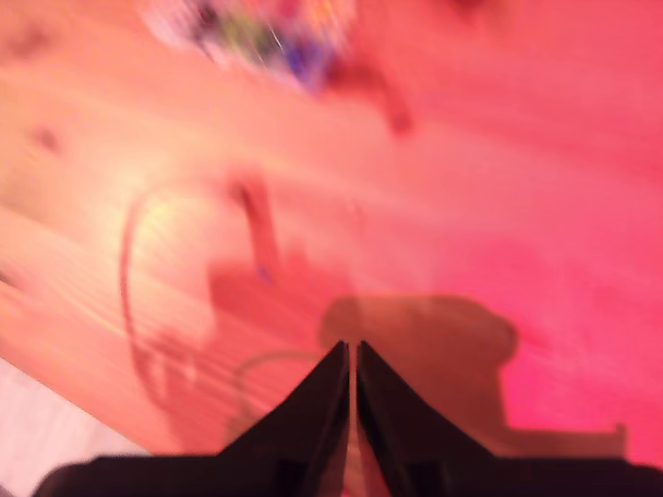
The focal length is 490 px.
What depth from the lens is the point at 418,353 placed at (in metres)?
0.242

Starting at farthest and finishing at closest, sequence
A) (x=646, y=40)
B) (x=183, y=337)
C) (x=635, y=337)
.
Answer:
(x=183, y=337), (x=646, y=40), (x=635, y=337)

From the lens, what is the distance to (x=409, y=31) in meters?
0.276

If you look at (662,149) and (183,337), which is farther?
(183,337)

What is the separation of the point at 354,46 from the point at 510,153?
0.109 meters

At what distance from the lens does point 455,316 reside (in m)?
0.240

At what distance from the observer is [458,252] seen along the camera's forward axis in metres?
0.245

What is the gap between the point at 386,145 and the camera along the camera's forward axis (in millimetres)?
267

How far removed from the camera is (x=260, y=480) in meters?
0.054

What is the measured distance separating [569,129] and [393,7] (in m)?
0.120

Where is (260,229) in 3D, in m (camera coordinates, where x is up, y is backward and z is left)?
(0.011, -0.281, 0.041)

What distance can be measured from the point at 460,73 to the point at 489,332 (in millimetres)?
136

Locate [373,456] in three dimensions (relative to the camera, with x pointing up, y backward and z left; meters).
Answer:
(-0.042, -0.099, -0.008)

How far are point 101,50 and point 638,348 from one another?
14.37 inches

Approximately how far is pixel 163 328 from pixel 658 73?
0.948 feet

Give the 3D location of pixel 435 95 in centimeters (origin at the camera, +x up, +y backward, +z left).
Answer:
(8.2, -26.4, -5.6)

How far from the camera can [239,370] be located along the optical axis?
0.881 feet

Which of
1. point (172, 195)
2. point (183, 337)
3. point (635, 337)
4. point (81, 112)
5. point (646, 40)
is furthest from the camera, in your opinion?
point (81, 112)

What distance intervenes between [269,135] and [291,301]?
99 mm

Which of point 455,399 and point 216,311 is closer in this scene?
point 455,399

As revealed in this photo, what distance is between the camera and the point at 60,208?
0.327 metres

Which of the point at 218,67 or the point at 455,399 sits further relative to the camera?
the point at 218,67

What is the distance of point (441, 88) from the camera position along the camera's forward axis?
26.4 centimetres
